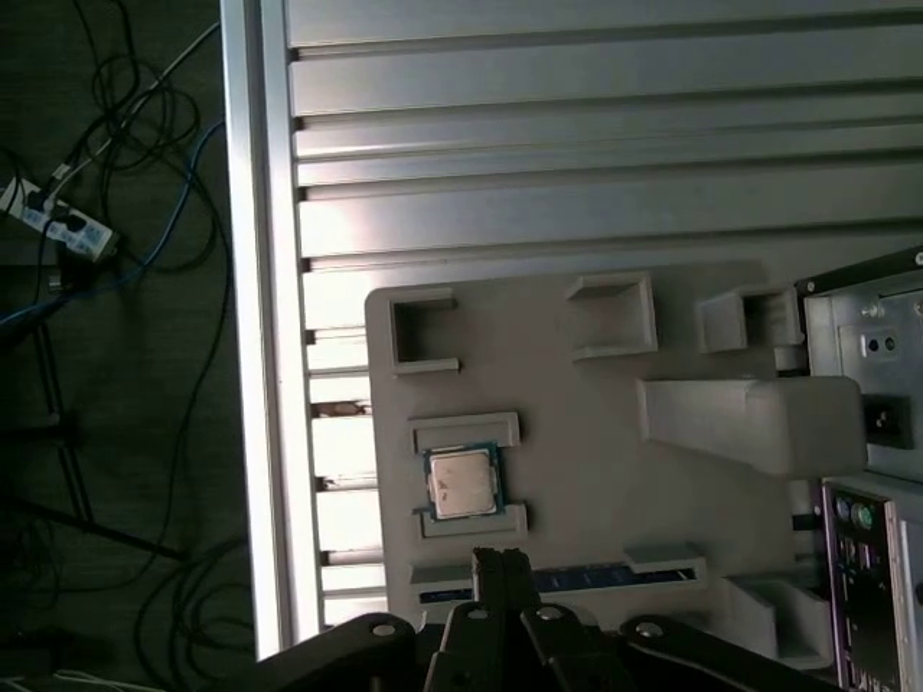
Input: What's the distance from my viewpoint to the small square cpu? Roughly is fine.
Output: ~29 cm
Input: Grasp planning: width of the small square cpu? Roughly is fine.
Output: ~4 cm
